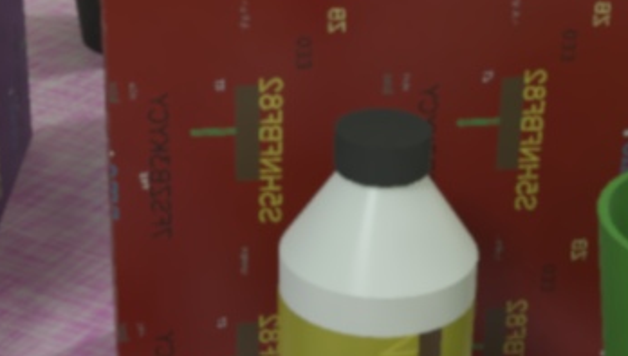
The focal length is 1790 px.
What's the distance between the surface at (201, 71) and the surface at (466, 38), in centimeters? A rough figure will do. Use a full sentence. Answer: The surface at (201, 71) and the surface at (466, 38) are 9 centimetres apart.
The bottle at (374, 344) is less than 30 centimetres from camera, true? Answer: No.
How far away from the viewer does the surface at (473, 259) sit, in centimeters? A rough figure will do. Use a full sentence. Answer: The distance from the camera to the surface at (473, 259) is 56 centimetres.
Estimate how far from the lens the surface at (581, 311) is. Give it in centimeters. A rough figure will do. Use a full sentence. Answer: Looking through the camera, the surface at (581, 311) is about 67 centimetres away.
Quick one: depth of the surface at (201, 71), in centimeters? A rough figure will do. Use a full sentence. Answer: The distance from the camera to the surface at (201, 71) is 61 centimetres.
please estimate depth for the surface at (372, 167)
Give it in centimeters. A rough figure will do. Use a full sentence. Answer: By my estimate, the surface at (372, 167) is 54 centimetres from the camera.
